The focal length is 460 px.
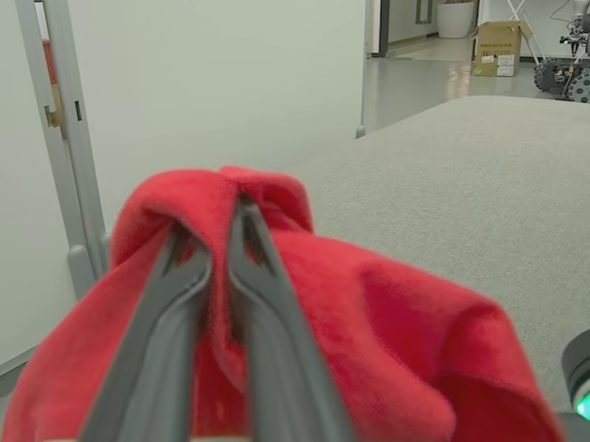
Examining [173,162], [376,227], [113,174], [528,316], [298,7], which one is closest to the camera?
[528,316]

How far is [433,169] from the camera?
76.2 centimetres

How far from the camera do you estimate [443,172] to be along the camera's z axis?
74.8 cm

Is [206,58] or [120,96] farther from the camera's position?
[206,58]

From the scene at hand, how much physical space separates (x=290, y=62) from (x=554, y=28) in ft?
10.520

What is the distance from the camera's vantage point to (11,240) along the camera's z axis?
0.693 m

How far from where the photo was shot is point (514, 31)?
352.2 centimetres

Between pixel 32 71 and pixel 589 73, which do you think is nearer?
pixel 32 71

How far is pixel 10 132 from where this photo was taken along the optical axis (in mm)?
645

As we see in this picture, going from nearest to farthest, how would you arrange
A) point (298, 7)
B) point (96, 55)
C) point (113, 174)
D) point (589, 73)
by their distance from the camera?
point (96, 55) < point (113, 174) < point (298, 7) < point (589, 73)

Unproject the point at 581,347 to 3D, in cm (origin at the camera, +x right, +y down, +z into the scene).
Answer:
(10.7, 4.8, 19.9)

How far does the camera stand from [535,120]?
1045 millimetres

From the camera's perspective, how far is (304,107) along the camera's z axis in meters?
1.239

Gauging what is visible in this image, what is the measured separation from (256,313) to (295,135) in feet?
3.908

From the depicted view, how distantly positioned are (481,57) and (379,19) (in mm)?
1015

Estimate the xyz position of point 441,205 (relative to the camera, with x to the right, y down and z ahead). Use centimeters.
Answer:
(18.7, -2.2, 64.4)

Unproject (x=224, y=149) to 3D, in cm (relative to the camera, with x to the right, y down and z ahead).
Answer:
(-15.9, -16.4, 103.8)

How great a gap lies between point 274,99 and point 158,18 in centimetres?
39.3

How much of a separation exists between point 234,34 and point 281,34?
0.162m

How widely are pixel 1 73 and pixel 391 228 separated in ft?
1.971

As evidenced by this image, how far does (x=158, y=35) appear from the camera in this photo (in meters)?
0.814

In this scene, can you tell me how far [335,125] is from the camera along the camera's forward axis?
1383mm

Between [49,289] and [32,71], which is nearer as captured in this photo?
[32,71]
